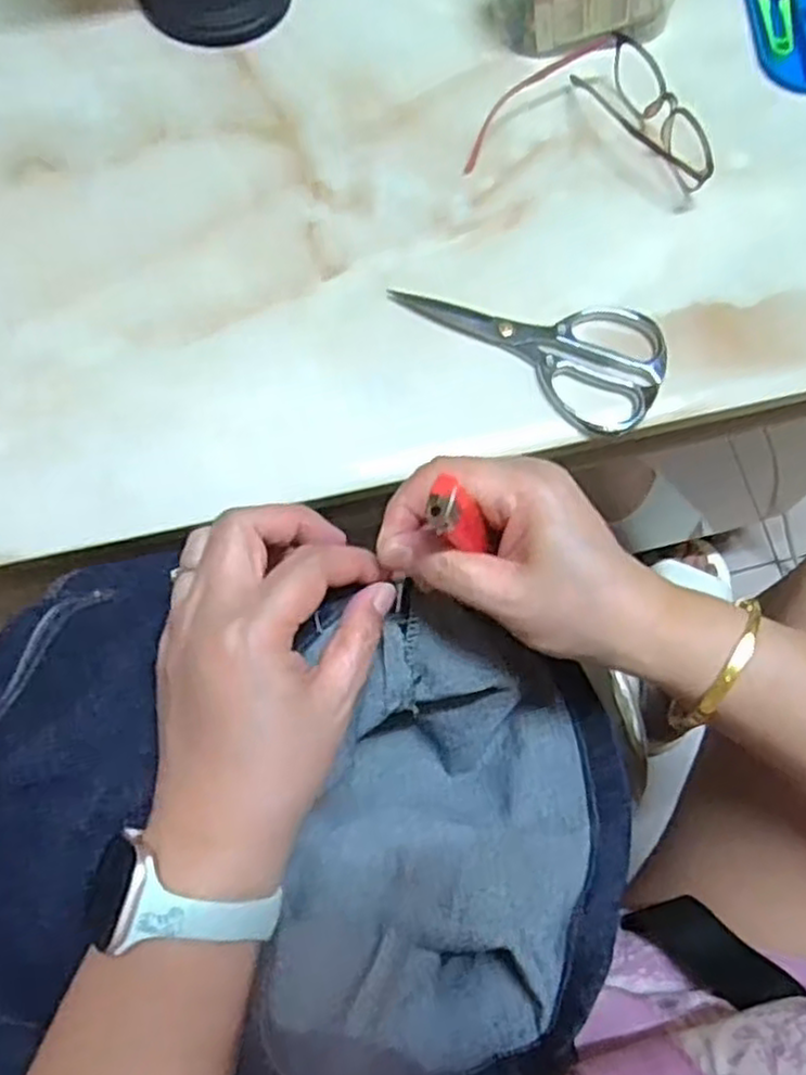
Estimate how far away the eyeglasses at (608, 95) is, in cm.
55.3
